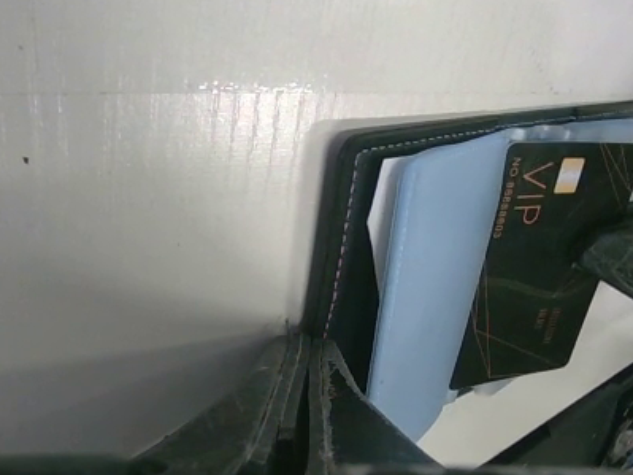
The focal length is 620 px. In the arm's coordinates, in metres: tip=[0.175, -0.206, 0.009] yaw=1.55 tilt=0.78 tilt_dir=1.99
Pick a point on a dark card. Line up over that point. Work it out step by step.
Dark card: at (563, 188)
Spot straight below the gripper: (294, 338)
Gap right in the image: about 0.094 m
Gap up in the image: about 0.016 m
Image right, in the arm's axes = (cos(yaw), sin(yaw)) = (cos(1.55), sin(1.55)) = (0.021, 1.000)
Image up, in the arm's axes = (-sin(yaw), cos(yaw)) = (-1.000, 0.021)
Move = gap right * image right + gap up * image up = 0.094 * (0.021, 1.000) + 0.016 * (-1.000, 0.021) = (-0.014, 0.094) m
New position = tip + move = (0.175, -0.206) + (-0.014, 0.094) = (0.161, -0.112) m
Distance to move = sqrt((-0.014)^2 + 0.094^2) = 0.095 m
Lined up before moving (within 0.02 m)? 0.095 >= 0.02, so no
